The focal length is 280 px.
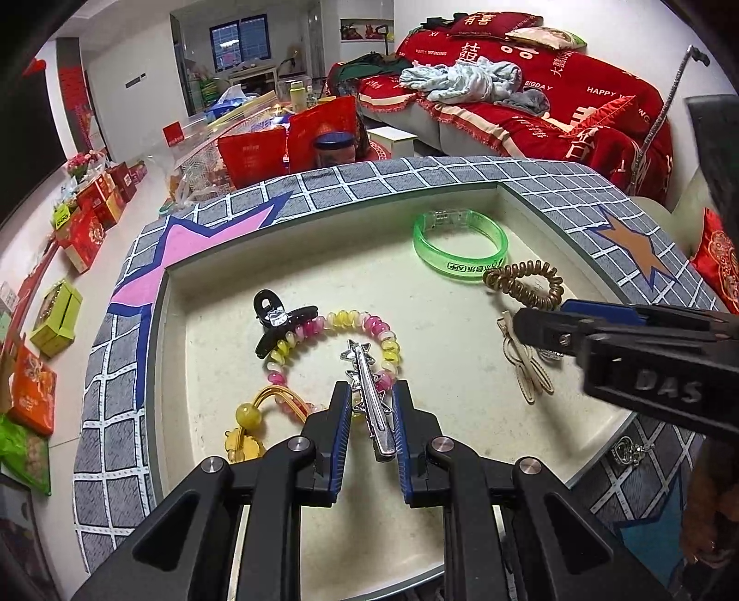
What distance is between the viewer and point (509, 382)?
5.60 inches

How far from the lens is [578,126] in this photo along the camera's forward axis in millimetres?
706

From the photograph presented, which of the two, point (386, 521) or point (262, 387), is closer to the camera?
point (386, 521)

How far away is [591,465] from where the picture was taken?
10.8 cm

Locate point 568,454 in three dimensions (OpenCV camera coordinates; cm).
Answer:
(10.6, 7.4, 11.5)

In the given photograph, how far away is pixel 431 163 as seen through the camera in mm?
312

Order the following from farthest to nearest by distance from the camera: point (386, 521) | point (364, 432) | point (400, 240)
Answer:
1. point (400, 240)
2. point (364, 432)
3. point (386, 521)

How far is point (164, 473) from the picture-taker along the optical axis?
9.0 cm

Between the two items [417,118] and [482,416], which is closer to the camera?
[482,416]

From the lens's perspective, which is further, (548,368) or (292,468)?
(548,368)

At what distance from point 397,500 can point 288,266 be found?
0.162 metres

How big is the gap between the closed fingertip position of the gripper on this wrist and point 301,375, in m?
0.042

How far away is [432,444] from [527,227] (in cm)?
21.3

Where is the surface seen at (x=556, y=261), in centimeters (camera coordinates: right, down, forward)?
(14.9, -4.5, 19.4)

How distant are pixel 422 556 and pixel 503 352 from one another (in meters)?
0.118

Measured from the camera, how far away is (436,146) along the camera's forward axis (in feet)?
4.508

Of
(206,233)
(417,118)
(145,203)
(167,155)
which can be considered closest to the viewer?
(206,233)

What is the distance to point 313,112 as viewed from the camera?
20.97 inches

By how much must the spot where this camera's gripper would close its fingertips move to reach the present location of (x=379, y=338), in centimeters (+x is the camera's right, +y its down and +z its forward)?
(0.4, -2.3, 2.5)

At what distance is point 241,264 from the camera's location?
0.598 ft

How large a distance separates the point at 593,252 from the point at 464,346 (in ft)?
0.655

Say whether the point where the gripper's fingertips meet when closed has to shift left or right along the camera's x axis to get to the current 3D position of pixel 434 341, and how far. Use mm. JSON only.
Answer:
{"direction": "right", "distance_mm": 35}

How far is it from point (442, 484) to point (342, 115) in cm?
74.1

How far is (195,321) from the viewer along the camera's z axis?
6.84 inches

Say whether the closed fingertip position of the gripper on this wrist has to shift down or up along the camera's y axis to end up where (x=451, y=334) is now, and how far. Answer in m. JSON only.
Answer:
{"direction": "up", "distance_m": 0.025}

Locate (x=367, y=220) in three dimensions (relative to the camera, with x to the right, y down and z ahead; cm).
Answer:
(-0.4, -7.0, 20.0)

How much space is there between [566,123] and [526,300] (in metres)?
1.529
